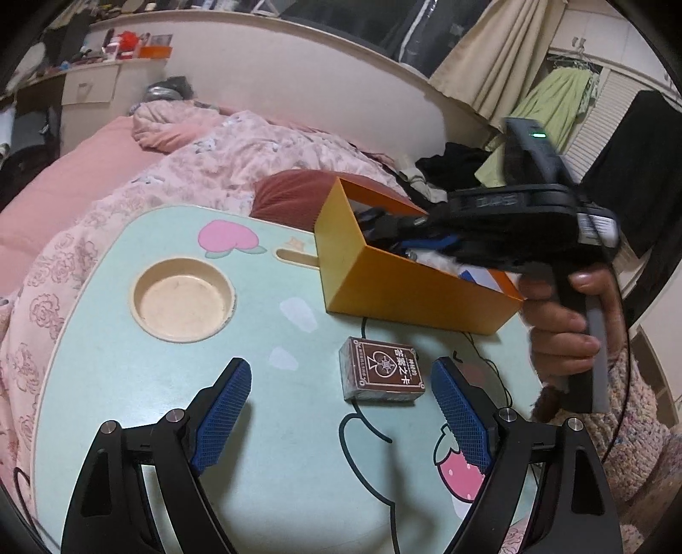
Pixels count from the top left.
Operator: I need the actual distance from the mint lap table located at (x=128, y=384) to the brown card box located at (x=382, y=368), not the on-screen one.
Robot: Straight line: 0.165 m.
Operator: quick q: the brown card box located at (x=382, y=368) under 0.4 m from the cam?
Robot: Yes
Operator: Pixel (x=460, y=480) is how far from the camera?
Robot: It's roughly 0.145 m from the lens.
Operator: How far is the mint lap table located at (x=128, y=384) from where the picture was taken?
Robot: It's roughly 0.106 m from the lens.
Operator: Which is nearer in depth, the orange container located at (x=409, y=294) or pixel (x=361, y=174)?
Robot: Looks like the orange container located at (x=409, y=294).
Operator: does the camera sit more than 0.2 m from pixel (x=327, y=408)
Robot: No
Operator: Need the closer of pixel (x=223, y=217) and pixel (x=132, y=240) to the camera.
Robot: Pretty sure it's pixel (x=132, y=240).
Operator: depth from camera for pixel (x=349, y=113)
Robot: Roughly 1.116 m from the viewpoint.
